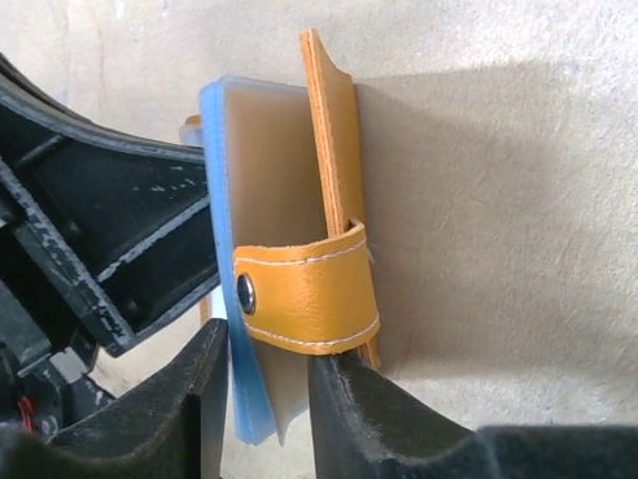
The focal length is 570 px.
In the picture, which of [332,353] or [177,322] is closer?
[332,353]

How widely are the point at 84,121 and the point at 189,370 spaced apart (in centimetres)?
11.2

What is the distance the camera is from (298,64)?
0.203 meters

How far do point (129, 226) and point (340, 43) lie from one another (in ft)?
0.299

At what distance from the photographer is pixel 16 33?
36.5 cm

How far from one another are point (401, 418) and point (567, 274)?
8.8 cm

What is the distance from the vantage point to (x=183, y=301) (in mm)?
171

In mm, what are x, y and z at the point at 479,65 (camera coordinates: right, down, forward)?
(43, -47, 160)

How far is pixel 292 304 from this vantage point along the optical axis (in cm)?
11.7

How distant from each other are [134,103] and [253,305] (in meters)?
0.190

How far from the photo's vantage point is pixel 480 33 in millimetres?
159

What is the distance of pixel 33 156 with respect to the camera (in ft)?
0.506

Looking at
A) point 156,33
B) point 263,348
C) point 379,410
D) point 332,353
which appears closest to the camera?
point 379,410

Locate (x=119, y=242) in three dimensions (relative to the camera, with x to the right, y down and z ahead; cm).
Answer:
(-6.1, 0.1, 16.7)

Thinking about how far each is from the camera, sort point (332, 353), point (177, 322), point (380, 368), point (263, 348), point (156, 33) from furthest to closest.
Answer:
1. point (177, 322)
2. point (156, 33)
3. point (380, 368)
4. point (263, 348)
5. point (332, 353)

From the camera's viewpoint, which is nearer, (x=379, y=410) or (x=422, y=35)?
(x=379, y=410)

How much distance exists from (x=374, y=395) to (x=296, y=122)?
0.082 metres

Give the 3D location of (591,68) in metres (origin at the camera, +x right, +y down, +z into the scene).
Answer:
(0.065, -0.041, 0.142)

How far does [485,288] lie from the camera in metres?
0.167

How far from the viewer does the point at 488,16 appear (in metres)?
0.157

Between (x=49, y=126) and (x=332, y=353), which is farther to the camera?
(x=49, y=126)

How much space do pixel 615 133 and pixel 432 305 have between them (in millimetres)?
69

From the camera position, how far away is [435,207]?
0.572 ft
